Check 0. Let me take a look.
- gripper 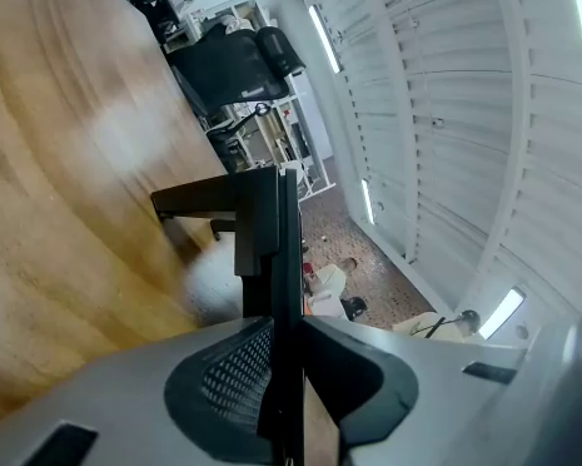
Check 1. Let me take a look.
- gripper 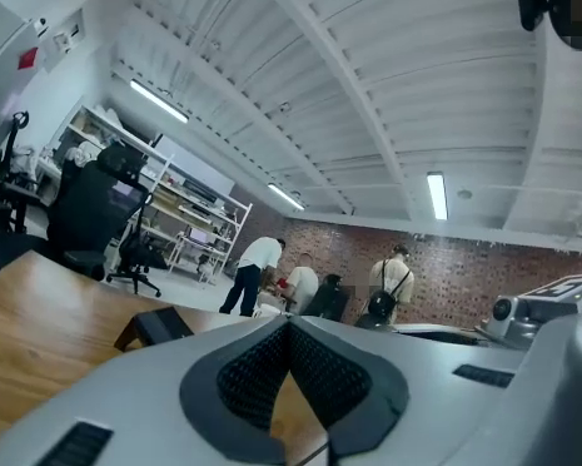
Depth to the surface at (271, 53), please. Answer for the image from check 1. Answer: 1485 millimetres
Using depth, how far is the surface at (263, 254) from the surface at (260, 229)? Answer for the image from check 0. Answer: 15 millimetres
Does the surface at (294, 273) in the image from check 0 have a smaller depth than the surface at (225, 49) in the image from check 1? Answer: yep
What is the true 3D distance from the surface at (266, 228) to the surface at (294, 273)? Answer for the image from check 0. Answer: 33 millimetres
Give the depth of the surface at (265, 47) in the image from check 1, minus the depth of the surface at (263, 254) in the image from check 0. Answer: 1320 millimetres
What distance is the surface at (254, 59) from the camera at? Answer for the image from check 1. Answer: 1597 millimetres
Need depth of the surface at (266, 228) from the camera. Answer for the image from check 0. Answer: 119 millimetres
